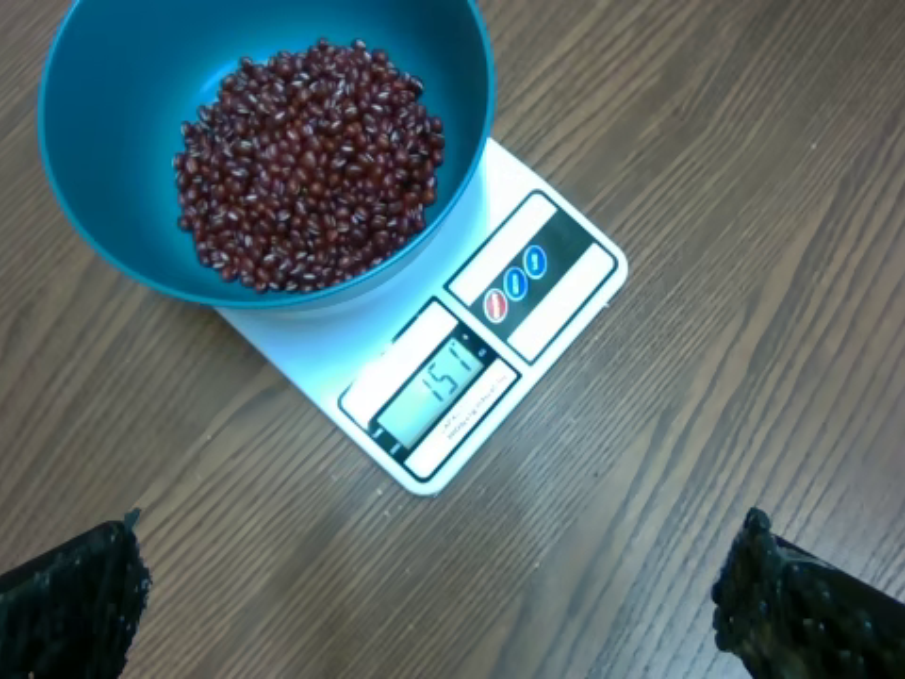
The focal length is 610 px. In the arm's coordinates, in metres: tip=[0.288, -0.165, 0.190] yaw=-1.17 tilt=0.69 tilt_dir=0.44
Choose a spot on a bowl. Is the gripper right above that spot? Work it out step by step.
Bowl: pixel (146, 53)
Going straight down, the gripper lands at: (456, 508)
Gap right in the image ≈ -0.132 m
Gap up in the image ≈ 0.190 m
Image right, in the arm's axes = (cos(yaw), sin(yaw)) = (cos(-1.17), sin(-1.17)) = (0.390, -0.921)
Image up, in the arm's axes = (-sin(yaw), cos(yaw)) = (0.921, 0.390)
Move = gap right × image right + gap up × image up = -0.132 × (0.390, -0.921) + 0.190 × (0.921, 0.390) = (0.124, 0.196) m
Goal = tip + move = (0.288, -0.165) + (0.124, 0.196) = (0.412, 0.031) m
Distance to move = √(0.124² + 0.196²) = 0.232 m
Lined up (within 0.02 m)? 0.232 ≥ 0.02, so no
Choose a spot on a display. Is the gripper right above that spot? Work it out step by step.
Display: pixel (434, 387)
Going straight down, the gripper lands at: (456, 508)
Gap right in the image ≈ -0.010 m
Gap up in the image ≈ 0.054 m
Image right, in the arm's axes = (cos(yaw), sin(yaw)) = (cos(-1.17), sin(-1.17)) = (0.390, -0.921)
Image up, in the arm's axes = (-sin(yaw), cos(yaw)) = (0.921, 0.390)
Move = gap right × image right + gap up × image up = -0.010 × (0.390, -0.921) + 0.054 × (0.921, 0.390) = (0.046, 0.030) m
Goal = tip + move = (0.288, -0.165) + (0.046, 0.030) = (0.334, -0.135) m
Distance to move = √(0.046² + 0.030²) = 0.055 m
Lined up (within 0.02 m)? 0.055 ≥ 0.02, so no
